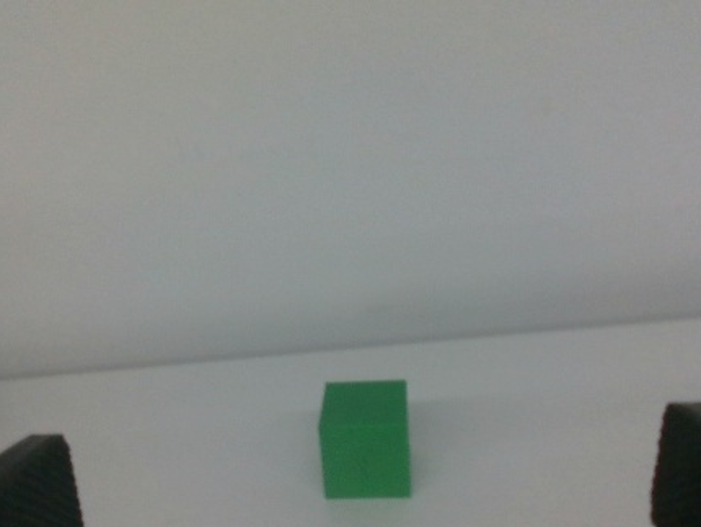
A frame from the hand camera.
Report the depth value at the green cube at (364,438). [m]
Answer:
0.406
